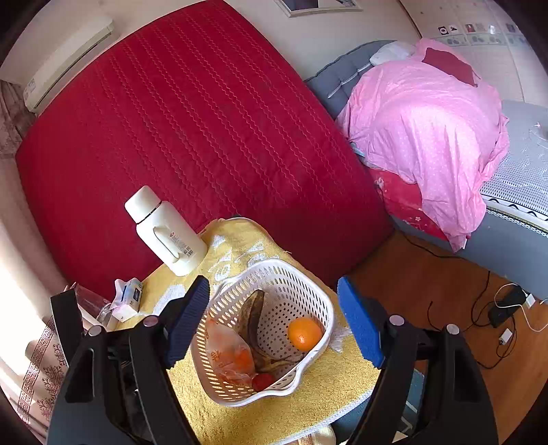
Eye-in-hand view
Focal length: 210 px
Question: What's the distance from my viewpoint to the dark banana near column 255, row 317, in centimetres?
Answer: around 26.2 centimeters

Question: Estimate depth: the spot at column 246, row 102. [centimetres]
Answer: around 88.7 centimeters

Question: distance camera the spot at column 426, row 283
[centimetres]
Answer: around 77.6 centimeters

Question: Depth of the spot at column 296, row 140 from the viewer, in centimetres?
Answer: around 95.2 centimeters

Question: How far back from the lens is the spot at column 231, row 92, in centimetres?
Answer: around 86.4 centimeters

